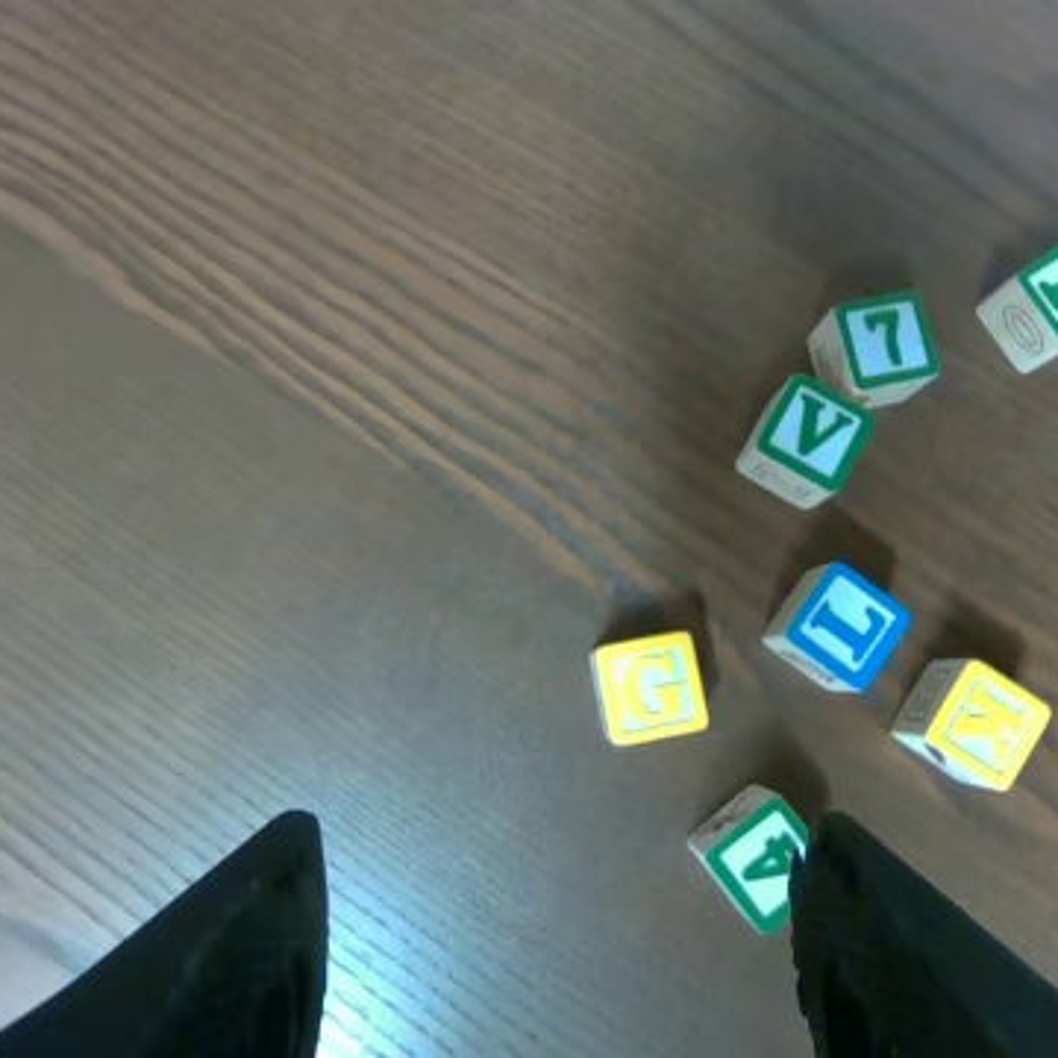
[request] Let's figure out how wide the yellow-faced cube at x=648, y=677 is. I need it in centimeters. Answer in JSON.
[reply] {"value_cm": 3.2}
